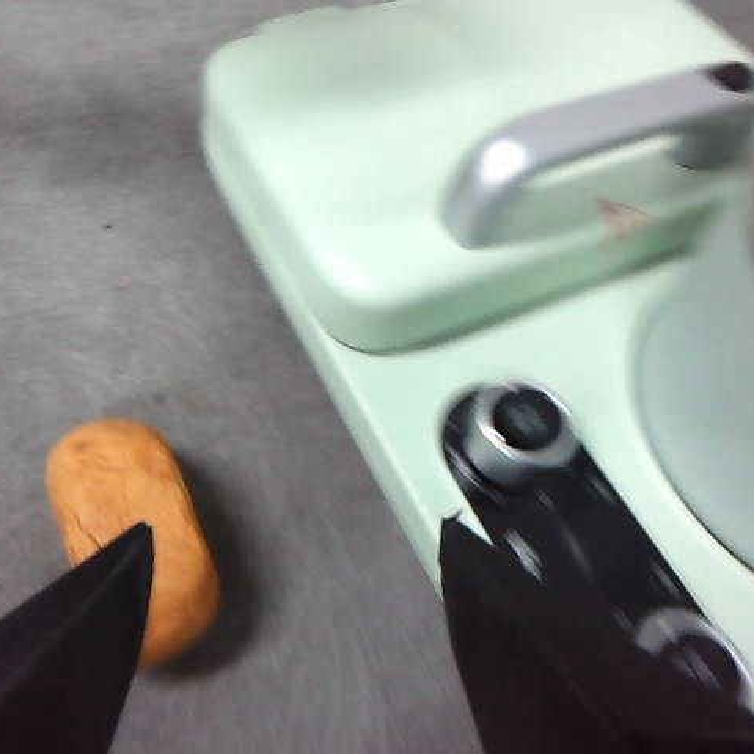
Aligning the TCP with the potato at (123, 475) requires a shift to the left.
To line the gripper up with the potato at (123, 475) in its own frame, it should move 6.3 cm to the left and 5.4 cm down.
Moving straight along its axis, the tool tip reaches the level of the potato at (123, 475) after 12.1 cm.
